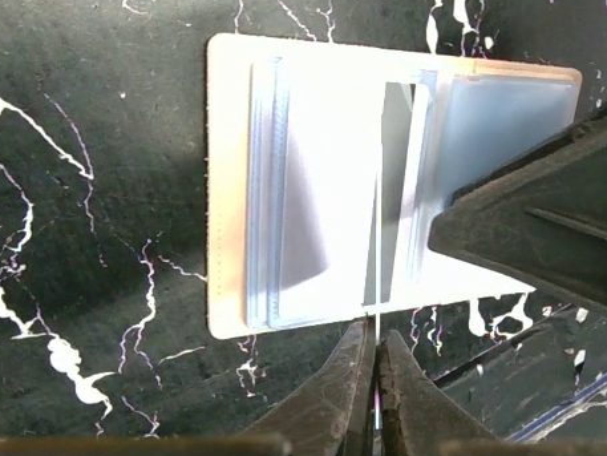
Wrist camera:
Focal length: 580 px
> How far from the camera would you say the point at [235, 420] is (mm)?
It's roughly 232 millimeters from the lens.
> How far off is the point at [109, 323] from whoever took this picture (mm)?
About 200 millimeters.
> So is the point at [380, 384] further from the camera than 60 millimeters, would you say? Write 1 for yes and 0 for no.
1
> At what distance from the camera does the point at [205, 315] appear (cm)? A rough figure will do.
21 centimeters, roughly.
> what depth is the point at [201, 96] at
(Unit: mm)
That's 189 millimeters.
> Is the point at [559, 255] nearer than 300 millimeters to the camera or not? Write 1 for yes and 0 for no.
1
